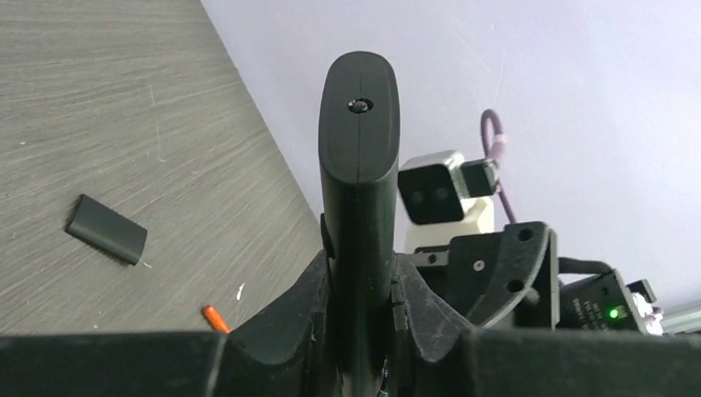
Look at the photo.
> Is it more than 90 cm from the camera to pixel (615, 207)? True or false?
false
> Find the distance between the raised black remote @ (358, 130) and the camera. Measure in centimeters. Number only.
8.0
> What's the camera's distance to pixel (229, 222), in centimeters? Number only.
55.6
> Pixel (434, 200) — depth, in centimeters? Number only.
28.9
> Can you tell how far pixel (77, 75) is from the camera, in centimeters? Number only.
42.7
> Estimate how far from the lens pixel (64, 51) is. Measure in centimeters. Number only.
42.5
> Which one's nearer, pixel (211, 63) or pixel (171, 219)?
pixel (171, 219)
